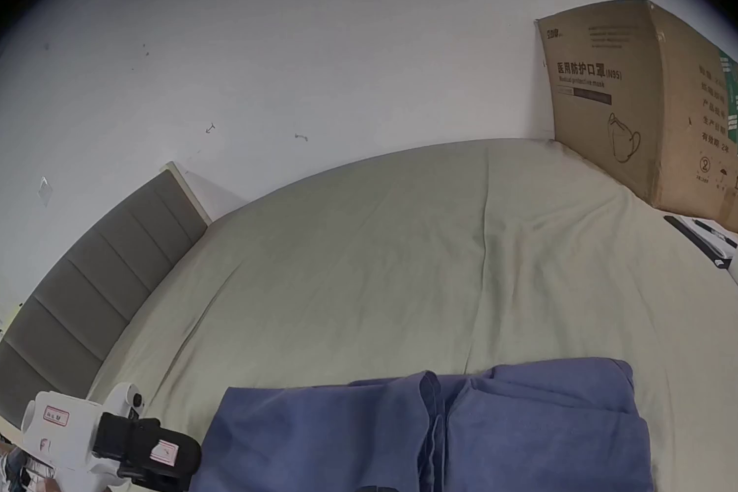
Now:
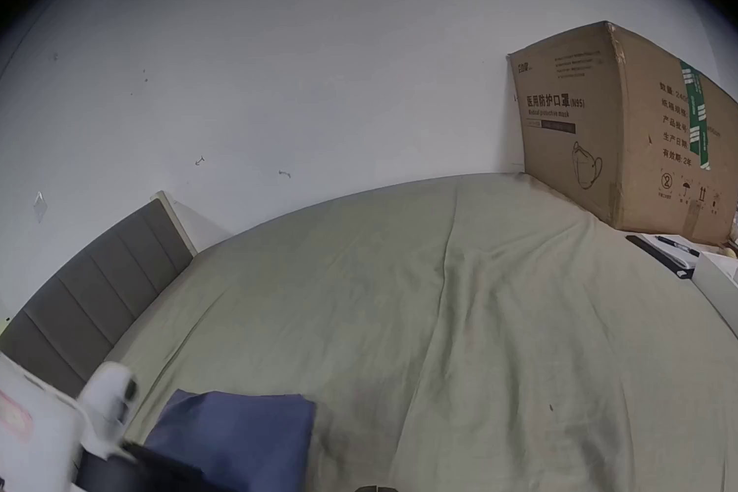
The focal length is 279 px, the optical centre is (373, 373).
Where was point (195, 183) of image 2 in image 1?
[206, 152]
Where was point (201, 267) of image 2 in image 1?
[216, 236]
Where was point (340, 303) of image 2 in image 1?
[372, 272]
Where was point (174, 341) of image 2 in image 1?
[193, 315]
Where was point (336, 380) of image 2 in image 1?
[374, 357]
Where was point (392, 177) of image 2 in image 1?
[415, 140]
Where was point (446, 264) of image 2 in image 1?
[486, 233]
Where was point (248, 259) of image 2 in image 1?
[267, 225]
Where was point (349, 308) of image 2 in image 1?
[384, 277]
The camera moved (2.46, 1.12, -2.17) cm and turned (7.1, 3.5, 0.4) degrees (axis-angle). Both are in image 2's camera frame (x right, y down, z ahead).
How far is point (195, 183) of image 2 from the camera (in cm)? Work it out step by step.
In image 1: (206, 152)
Lens distortion: too large to triangulate
Depth ≈ 86.5 cm
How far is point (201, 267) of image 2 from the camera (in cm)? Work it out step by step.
In image 1: (216, 236)
Lens distortion: too large to triangulate
Depth ≈ 85.6 cm
